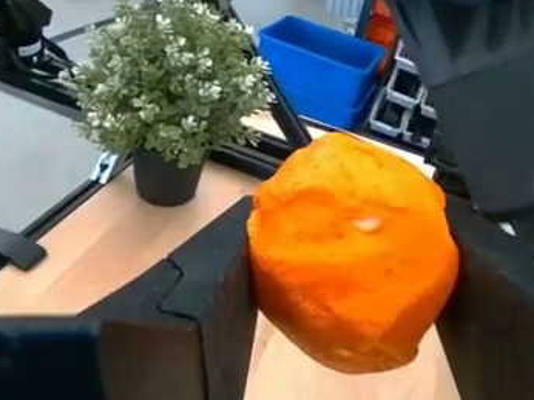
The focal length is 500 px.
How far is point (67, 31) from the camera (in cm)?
283.8
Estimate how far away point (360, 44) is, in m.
2.523
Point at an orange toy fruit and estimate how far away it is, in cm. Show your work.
Position in the image: (355, 260)
Edge pixels: (255, 201), (442, 306)
Apparent size = sqrt((442 - 255)^2 + (306 - 201)^2) = 214 px
Actual size ≈ 3.6 cm
Depth = focal length * actual size / apparent size = 500 * 3.6 / 214 = 8.4 cm
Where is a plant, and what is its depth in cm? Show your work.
Position in the image: (170, 85)
Edge pixels: (79, 103), (246, 53)
Apparent size = sqrt((246 - 79)^2 + (103 - 53)^2) = 174 px
Actual size ≈ 16.0 cm
Depth = focal length * actual size / apparent size = 500 * 16.0 / 174 = 46.0 cm
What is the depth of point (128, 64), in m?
0.431
